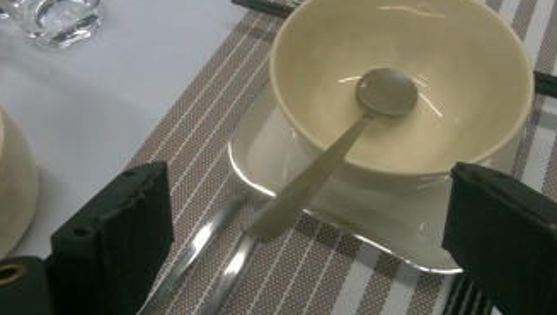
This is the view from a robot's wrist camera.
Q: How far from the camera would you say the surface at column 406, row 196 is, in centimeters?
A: Roughly 21.5 cm.
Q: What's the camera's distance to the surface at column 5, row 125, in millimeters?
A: Its depth is about 182 mm.
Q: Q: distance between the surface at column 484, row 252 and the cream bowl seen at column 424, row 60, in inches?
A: Around 6.6 in.
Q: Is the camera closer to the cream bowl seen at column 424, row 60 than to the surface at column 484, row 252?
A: no
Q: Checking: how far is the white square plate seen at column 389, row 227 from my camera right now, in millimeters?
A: Roughly 207 mm.
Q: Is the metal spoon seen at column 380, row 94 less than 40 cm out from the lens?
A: yes
